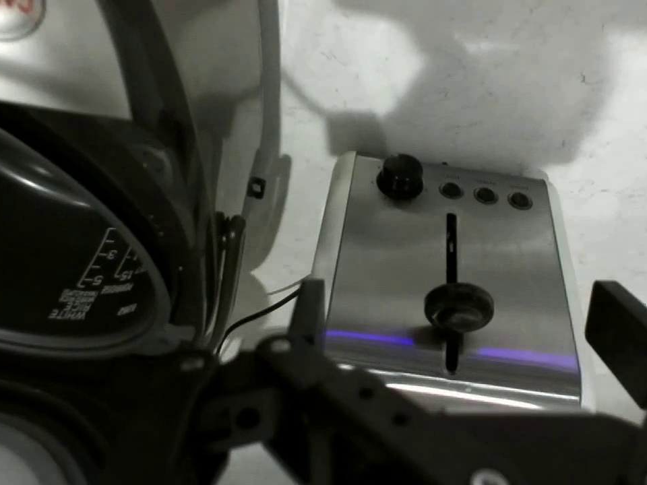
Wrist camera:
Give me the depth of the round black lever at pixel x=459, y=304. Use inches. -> 8.7 in or so.
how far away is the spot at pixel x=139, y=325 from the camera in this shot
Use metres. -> The depth is 0.280 m.
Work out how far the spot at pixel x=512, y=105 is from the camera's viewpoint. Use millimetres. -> Its depth is about 313 mm.
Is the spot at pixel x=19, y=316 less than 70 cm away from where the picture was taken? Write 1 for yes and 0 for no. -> 1
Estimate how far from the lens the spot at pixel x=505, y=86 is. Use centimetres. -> About 30.4 cm from the camera.
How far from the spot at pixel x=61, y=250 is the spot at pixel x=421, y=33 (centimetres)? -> They're about 27.3 cm apart.
